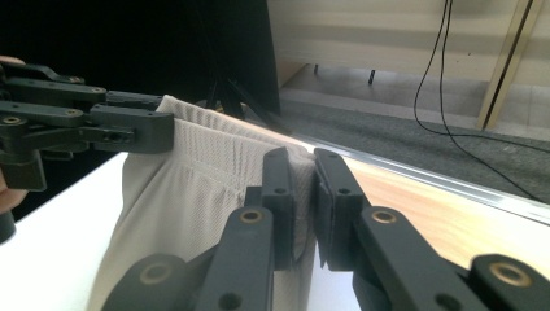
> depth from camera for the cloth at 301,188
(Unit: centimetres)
about 9.6 centimeters
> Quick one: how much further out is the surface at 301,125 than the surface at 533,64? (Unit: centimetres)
about 56.3 centimeters
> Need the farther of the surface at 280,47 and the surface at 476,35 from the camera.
the surface at 280,47
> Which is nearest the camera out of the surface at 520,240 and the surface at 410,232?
the surface at 410,232
